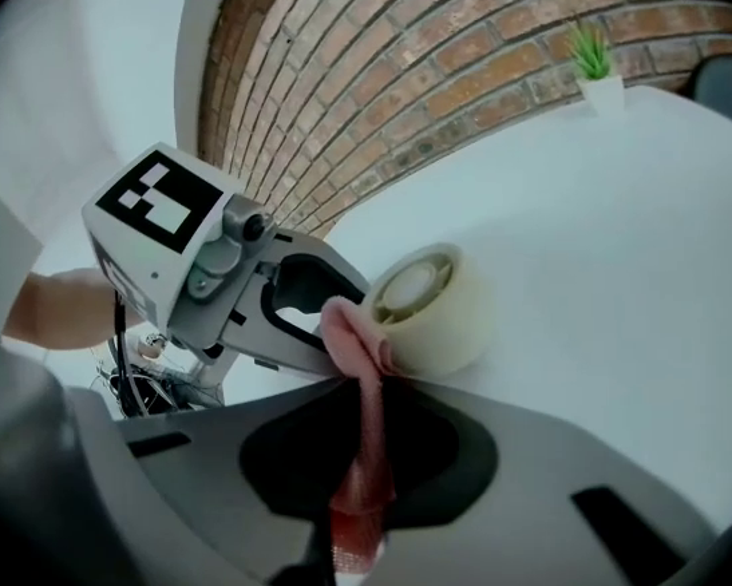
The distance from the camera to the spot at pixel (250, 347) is 108 mm.
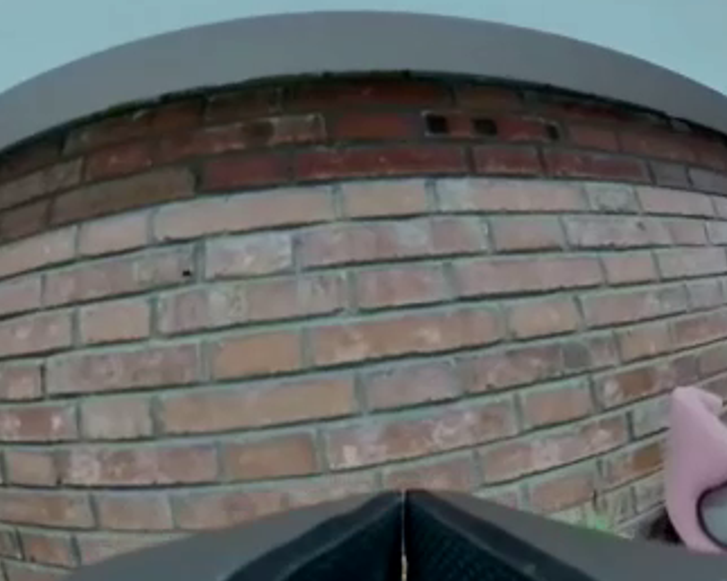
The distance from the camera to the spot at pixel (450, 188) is 431 mm.
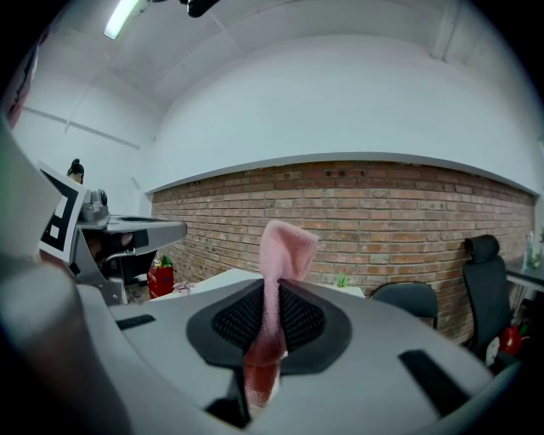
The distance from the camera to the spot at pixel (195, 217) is 1048 mm.
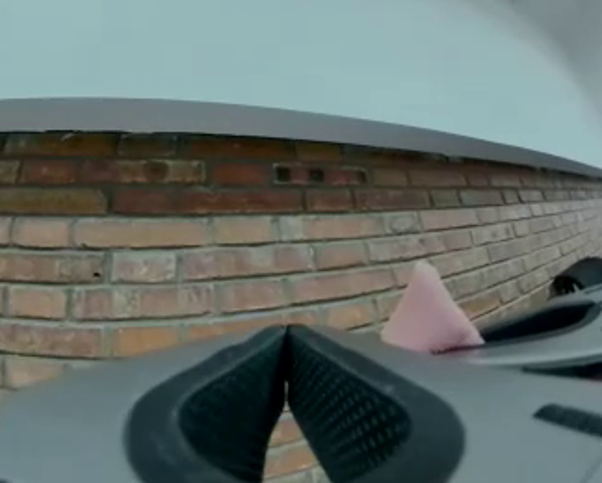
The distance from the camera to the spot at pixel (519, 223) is 822 mm.
